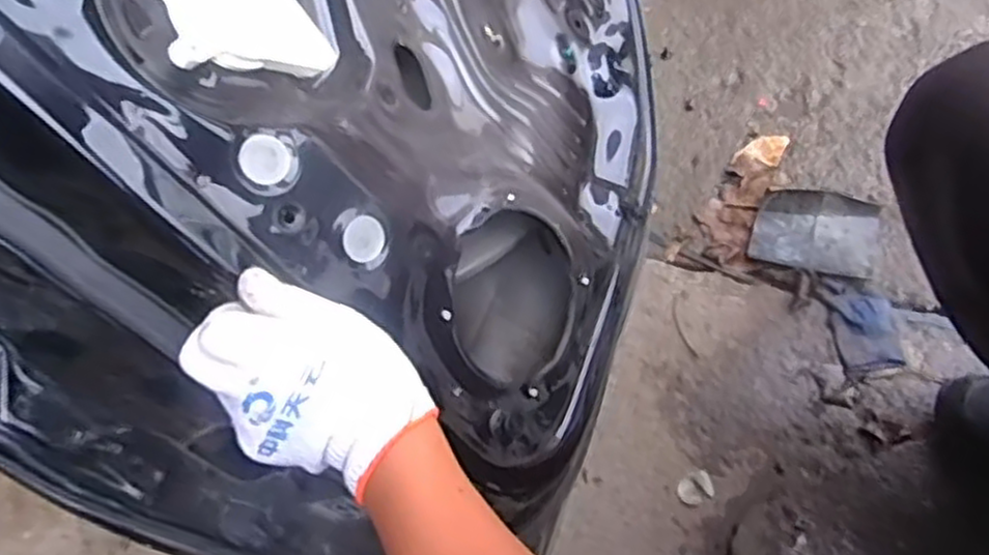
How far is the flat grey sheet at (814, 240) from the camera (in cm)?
92.1
